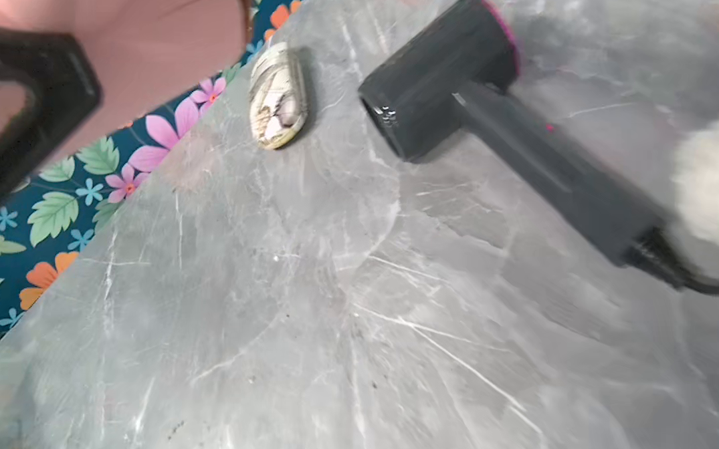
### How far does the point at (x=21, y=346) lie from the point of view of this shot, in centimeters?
around 51.7 cm

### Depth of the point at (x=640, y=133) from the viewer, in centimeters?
around 31.6 cm

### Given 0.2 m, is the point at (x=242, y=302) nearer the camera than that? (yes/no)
no

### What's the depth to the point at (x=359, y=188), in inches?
around 16.1 in

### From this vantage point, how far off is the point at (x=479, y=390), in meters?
around 0.263 m

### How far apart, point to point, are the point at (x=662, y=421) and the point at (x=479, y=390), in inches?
around 3.5 in

